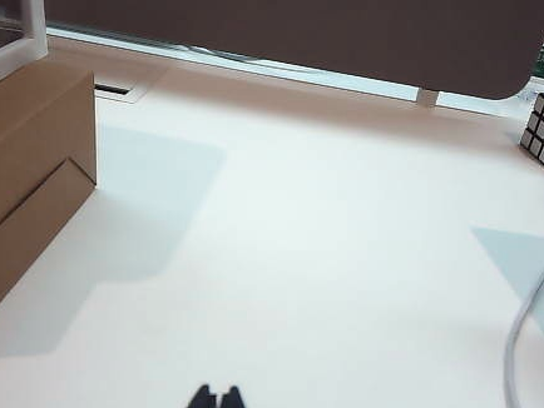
### distance from camera to the surface at (x=449, y=323)? A rough figure will do.
34 centimeters

### Could you estimate how far the surface at (x=509, y=372) is from the camera? A rough figure will do.
31 centimeters

### Let me know the depth of the surface at (x=209, y=253). A rough figure will do.
37 centimeters

